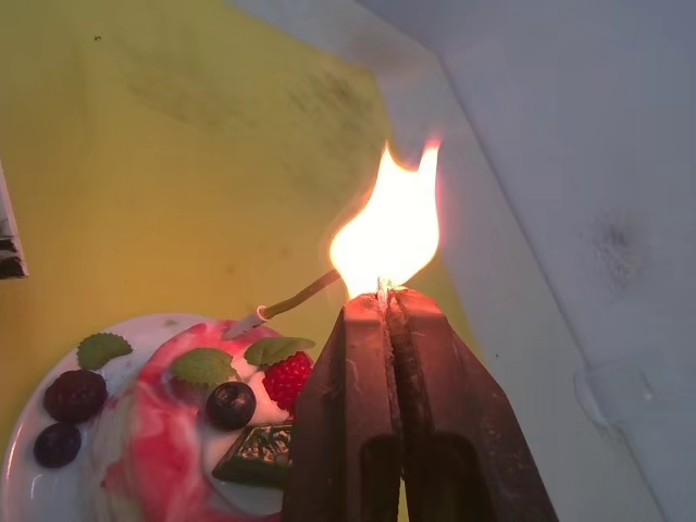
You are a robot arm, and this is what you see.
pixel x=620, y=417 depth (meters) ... 0.50
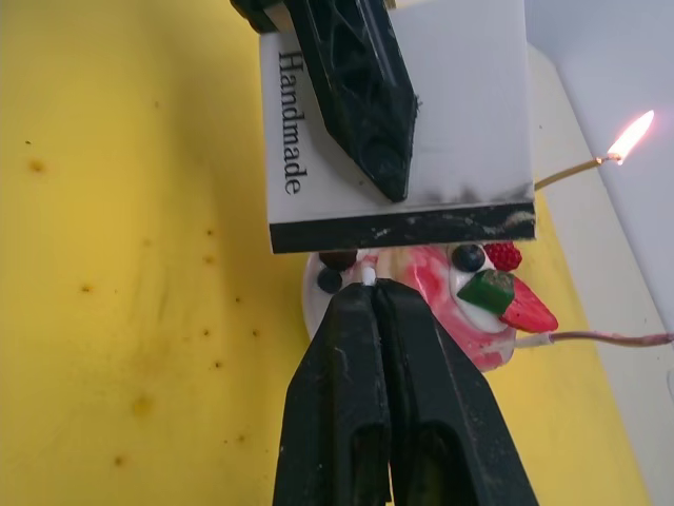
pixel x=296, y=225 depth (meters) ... 0.13
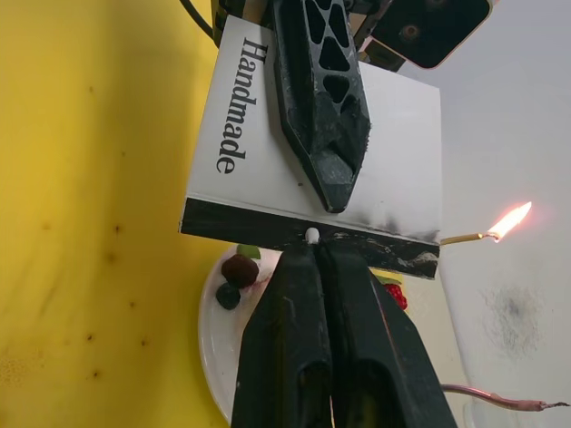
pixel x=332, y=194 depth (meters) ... 0.10
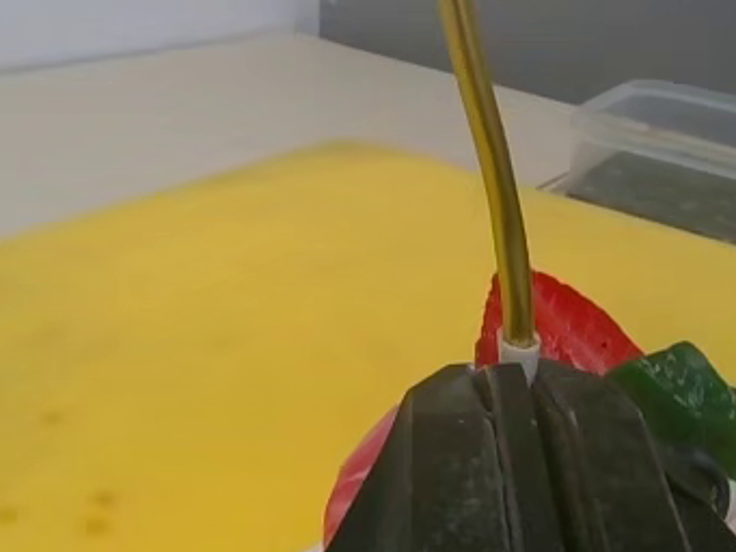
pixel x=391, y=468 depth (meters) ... 0.07
